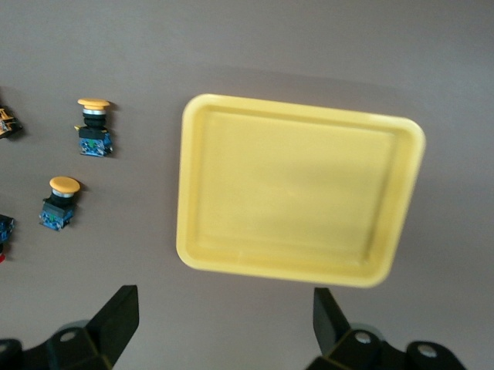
700 millimeters of clearance, enough for the yellow tray?
yes

Give the depth of the yellow tray relative to the camera.
458 millimeters

